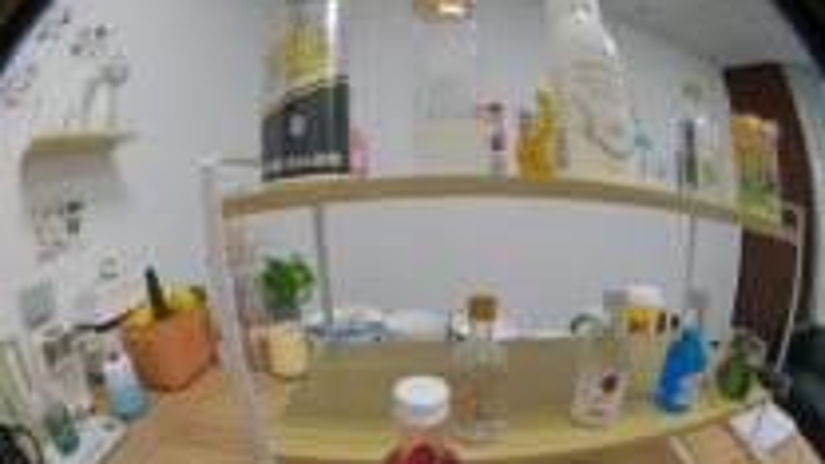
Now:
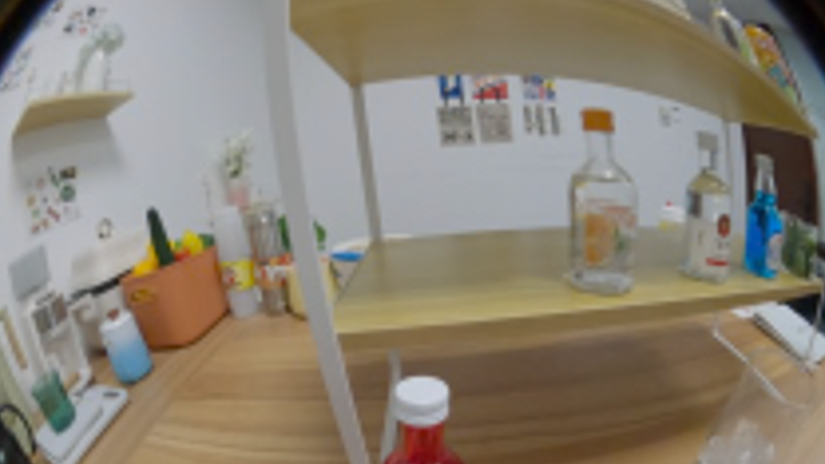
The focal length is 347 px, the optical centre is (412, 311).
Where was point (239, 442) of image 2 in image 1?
out of view
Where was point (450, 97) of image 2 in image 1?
hidden
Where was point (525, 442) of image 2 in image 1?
out of view
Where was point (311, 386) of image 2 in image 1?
hidden
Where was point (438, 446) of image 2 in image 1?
on the gripper
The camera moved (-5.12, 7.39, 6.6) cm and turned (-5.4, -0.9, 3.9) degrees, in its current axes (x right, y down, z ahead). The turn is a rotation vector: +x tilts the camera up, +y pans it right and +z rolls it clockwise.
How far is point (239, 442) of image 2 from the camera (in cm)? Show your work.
Same point in image 1: out of view, so can't triangulate
Estimated depth: about 30.8 cm
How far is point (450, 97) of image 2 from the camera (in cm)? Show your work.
Same point in image 1: hidden, so can't triangulate
Estimated depth: about 164.5 cm
